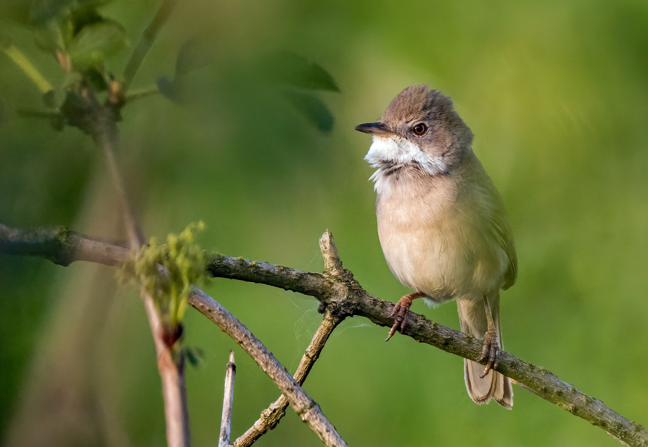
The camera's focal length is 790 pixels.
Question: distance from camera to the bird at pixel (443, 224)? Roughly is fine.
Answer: 10 inches

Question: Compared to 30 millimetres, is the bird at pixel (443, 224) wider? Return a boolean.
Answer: true

